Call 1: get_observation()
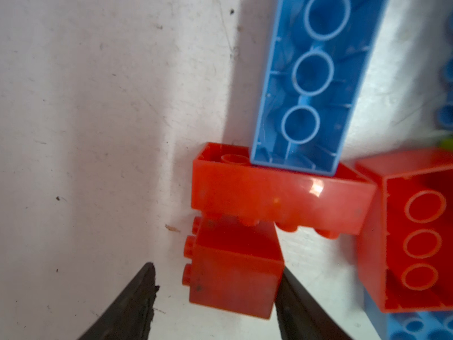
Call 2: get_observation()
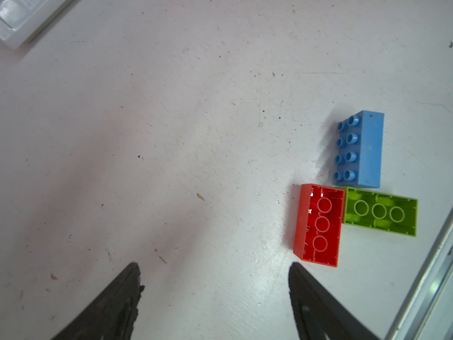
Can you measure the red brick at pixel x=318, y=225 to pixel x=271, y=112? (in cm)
approximately 11.4 cm
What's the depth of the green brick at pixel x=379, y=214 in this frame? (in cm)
approximately 18.4 cm
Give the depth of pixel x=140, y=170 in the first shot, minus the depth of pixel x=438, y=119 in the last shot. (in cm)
-10.8 cm
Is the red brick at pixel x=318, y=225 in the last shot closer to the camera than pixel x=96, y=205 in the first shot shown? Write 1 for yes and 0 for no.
0
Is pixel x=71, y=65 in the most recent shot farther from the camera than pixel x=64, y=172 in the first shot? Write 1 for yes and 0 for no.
1
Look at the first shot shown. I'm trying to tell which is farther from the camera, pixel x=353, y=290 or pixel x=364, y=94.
pixel x=353, y=290
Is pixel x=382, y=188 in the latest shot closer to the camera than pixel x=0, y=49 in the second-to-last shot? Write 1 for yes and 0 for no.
0
